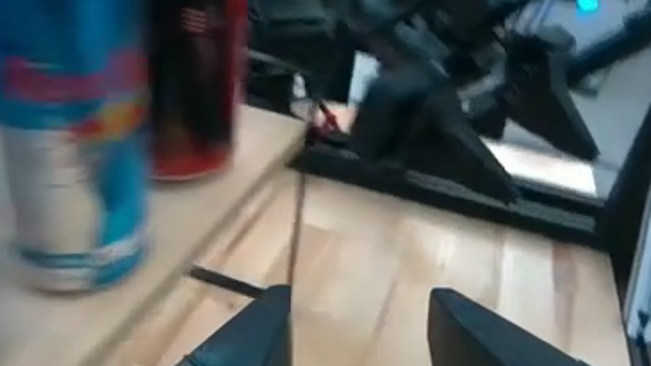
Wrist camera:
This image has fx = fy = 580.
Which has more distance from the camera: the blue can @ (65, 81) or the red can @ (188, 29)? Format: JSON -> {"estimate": "red can"}
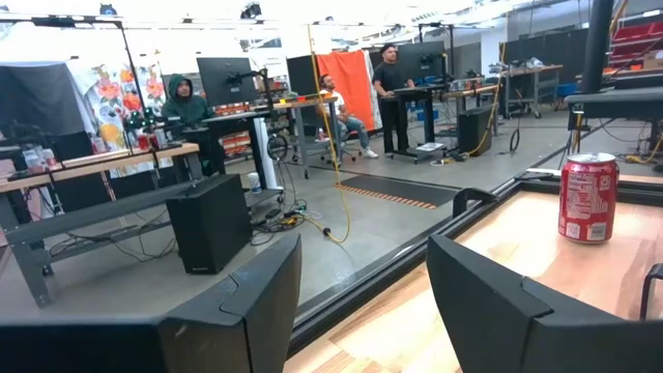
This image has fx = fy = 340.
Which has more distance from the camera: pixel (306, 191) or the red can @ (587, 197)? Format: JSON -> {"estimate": "pixel (306, 191)"}
